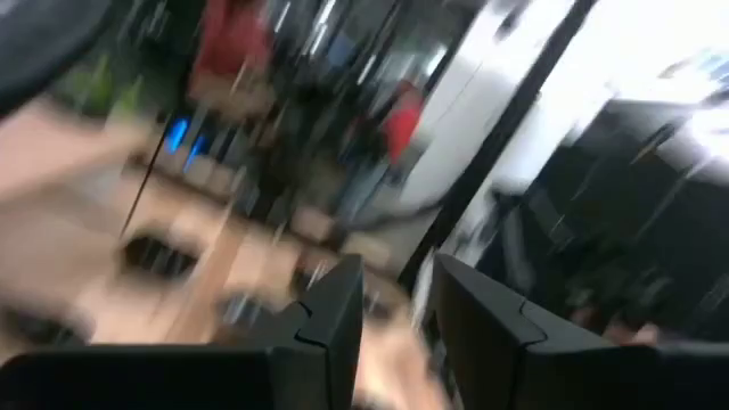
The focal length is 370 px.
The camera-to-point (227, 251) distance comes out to 600 mm.
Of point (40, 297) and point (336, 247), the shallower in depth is point (40, 297).
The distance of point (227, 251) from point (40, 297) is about 263 mm.
